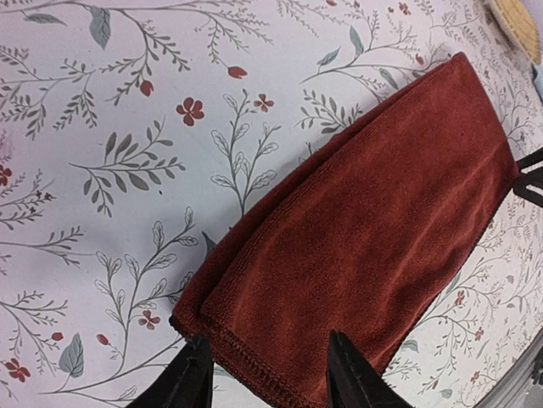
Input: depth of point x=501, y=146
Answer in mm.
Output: roughly 234 mm
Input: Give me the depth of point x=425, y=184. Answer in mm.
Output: roughly 195 mm
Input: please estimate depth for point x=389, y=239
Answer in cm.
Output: roughly 18.1 cm
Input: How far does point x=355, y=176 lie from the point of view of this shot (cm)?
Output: roughly 17.7 cm
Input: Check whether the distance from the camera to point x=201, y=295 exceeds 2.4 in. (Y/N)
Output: Y
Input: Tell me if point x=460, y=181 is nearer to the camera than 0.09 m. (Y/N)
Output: N
